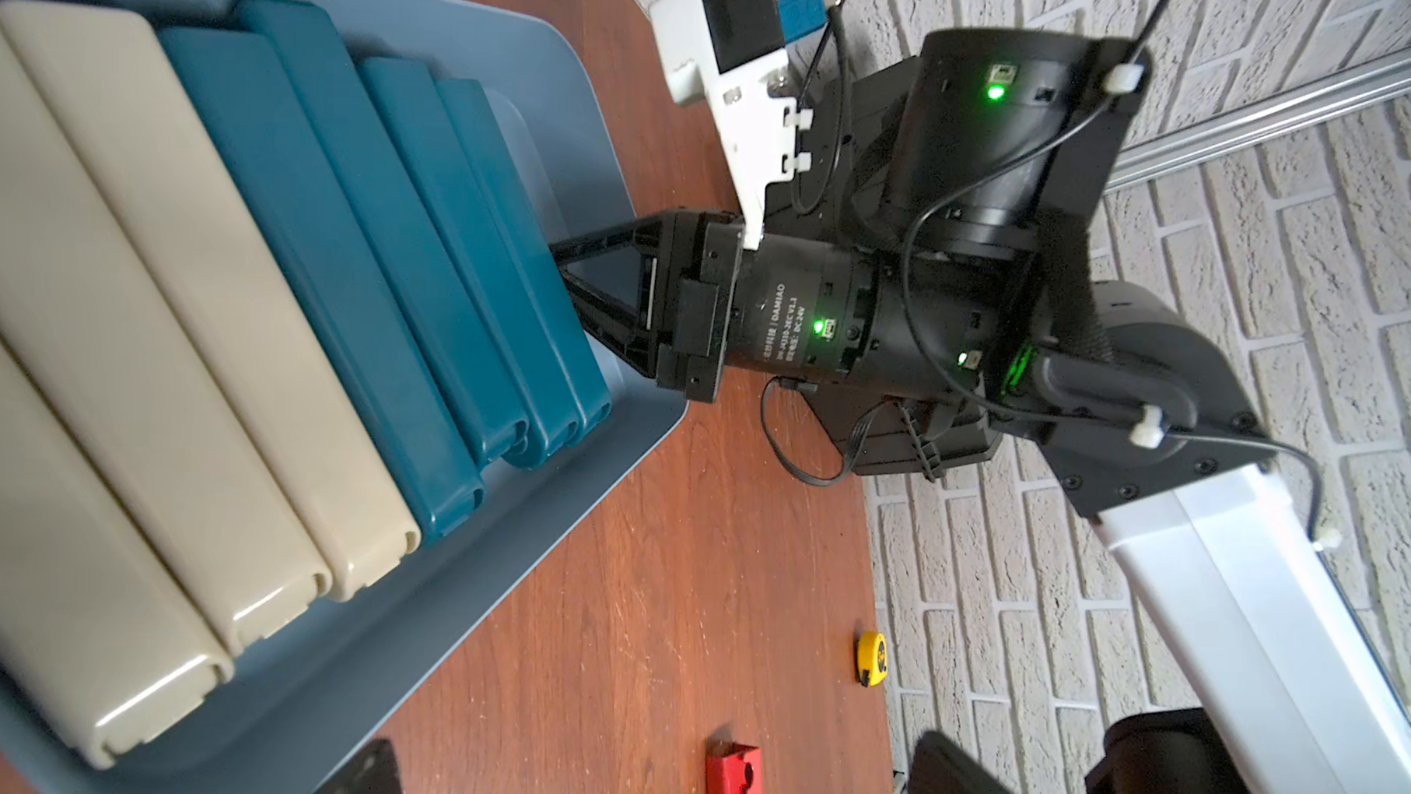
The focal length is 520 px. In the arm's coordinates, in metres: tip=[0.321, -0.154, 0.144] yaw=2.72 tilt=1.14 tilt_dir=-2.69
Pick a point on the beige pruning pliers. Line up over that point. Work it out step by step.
Beige pruning pliers: at (169, 377)
Going straight down, the gripper lands at: (395, 706)
Offset right in the image ≈ -0.063 m
Offset up in the image ≈ 0.072 m
Image right, in the arm's axes = (cos(yaw), sin(yaw)) = (cos(2.72), sin(2.72)) = (-0.912, 0.409)
Image up, in the arm's axes = (-sin(yaw), cos(yaw)) = (-0.409, -0.912)
Move = offset right × image right + offset up × image up = -0.063 × (-0.912, 0.409) + 0.072 × (-0.409, -0.912) = (0.028, -0.091) m
Goal = tip + move = (0.321, -0.154) + (0.028, -0.091) = (0.349, -0.245) m
Distance to move = √(0.028² + (-0.091)²) = 0.095 m
Lined up to begin with (within 0.02 m)? 0.095 ≥ 0.02, so no
